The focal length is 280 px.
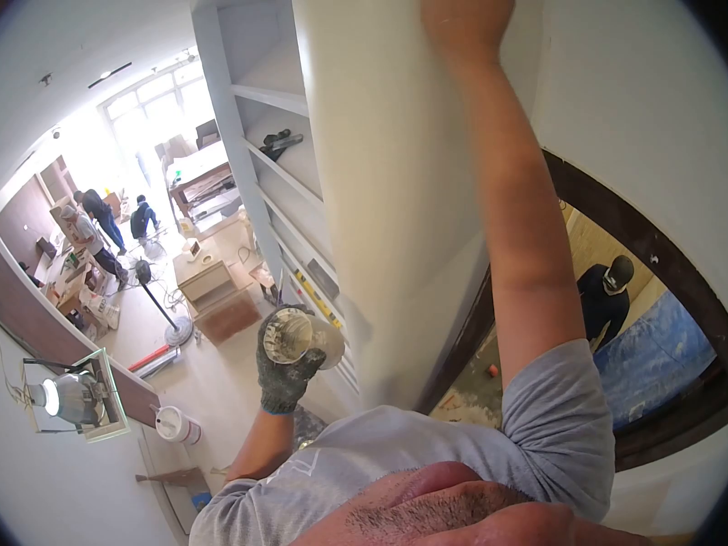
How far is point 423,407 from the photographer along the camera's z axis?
1530 millimetres

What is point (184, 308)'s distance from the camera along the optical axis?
2.42 m

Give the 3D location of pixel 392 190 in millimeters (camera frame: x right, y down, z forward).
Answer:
(38, -109, 360)

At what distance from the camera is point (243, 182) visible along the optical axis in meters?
1.16

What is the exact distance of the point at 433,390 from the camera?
1.32 metres

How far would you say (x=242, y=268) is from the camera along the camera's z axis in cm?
237.0

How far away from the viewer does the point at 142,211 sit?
2.94 metres

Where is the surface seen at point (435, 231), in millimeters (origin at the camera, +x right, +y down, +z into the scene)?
(111, -63, 417)

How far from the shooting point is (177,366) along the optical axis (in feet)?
6.92

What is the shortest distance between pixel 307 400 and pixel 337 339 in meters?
1.86

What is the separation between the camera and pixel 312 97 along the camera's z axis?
28.1 centimetres

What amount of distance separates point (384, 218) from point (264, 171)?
1.04 m

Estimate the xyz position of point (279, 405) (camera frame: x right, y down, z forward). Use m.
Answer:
(-0.123, 0.196, 0.364)

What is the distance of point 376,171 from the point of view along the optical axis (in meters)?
0.34

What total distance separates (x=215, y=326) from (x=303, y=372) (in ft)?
7.27

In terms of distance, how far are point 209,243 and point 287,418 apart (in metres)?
2.03

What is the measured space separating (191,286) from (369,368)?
174.9cm

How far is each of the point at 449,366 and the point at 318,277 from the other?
0.68 m
